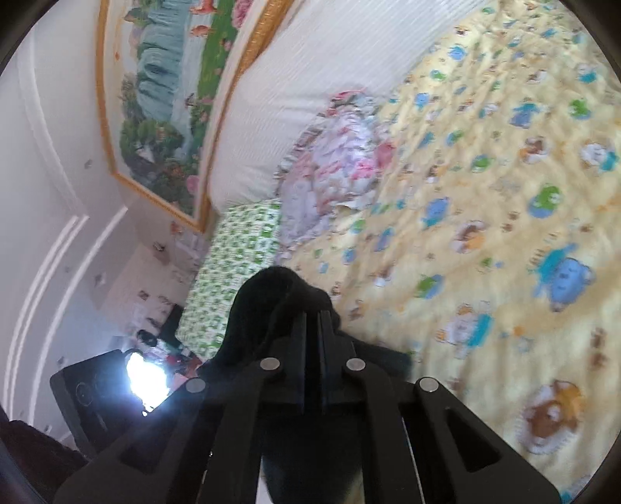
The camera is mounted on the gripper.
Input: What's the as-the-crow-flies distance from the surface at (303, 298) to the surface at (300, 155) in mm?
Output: Approximately 606 mm
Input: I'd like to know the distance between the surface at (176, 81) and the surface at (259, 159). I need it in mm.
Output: Approximately 623 mm
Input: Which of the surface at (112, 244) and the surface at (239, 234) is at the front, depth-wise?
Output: The surface at (239, 234)
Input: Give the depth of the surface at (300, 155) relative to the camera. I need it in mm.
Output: Approximately 641 mm
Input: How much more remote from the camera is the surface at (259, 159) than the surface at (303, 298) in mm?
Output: Approximately 583 mm
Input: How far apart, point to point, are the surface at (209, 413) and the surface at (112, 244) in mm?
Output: Approximately 2973 mm
